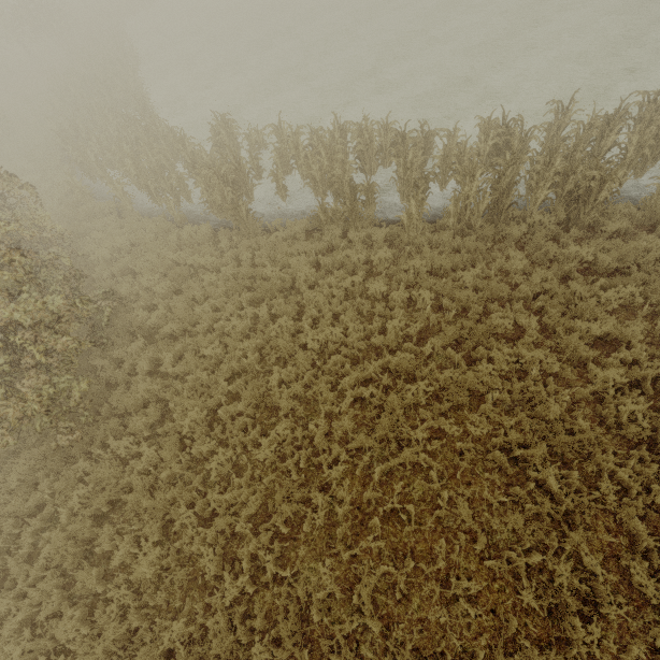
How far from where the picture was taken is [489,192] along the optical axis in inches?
348

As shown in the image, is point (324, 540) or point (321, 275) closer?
point (324, 540)

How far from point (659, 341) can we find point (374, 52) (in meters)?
21.5

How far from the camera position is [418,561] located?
588 cm

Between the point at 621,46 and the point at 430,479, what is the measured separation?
21061 millimetres

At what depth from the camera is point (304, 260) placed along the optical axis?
995 cm

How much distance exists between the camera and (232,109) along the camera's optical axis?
19.1 meters

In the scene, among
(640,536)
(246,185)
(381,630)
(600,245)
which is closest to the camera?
(381,630)

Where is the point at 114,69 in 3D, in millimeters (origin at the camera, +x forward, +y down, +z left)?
(21910, -16707, 13792)

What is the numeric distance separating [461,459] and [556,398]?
2.33 m

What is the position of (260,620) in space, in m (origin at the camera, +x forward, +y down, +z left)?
(5.65, 4.72, 1.12)

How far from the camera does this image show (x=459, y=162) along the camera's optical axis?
35.1ft

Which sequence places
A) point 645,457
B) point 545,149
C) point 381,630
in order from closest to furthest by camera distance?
1. point 381,630
2. point 645,457
3. point 545,149

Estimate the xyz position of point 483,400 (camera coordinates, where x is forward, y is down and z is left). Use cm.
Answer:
(718, 147, -320)

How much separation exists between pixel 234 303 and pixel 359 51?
19.8 metres

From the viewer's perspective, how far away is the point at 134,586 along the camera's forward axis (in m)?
6.45

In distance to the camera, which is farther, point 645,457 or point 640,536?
point 645,457

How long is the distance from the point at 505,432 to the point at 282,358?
514 centimetres

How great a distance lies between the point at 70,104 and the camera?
69.6 feet

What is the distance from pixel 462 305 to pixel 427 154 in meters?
6.40

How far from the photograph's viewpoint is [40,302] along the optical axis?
239 inches

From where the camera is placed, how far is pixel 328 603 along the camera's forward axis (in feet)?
19.0
